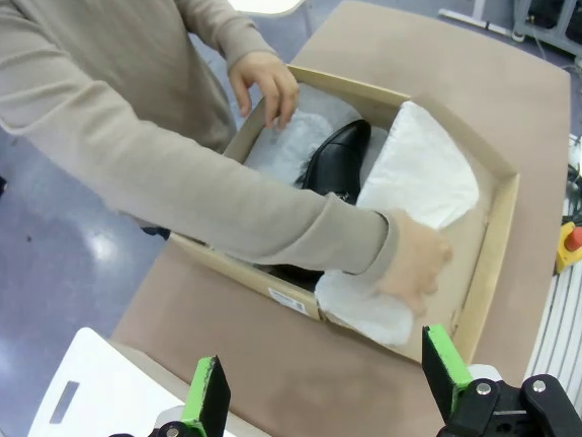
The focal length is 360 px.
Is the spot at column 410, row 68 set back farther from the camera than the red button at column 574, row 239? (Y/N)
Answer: Y
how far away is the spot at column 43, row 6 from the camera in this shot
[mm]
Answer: I'd say 301 millimetres.
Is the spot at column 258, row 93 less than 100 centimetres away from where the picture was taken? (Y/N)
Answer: N
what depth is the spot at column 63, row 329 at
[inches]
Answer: Roughly 59.0 inches.
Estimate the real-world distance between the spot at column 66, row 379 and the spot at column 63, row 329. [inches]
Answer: Looks like 56.1 inches.
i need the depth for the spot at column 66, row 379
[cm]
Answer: It's 38.1 centimetres away.
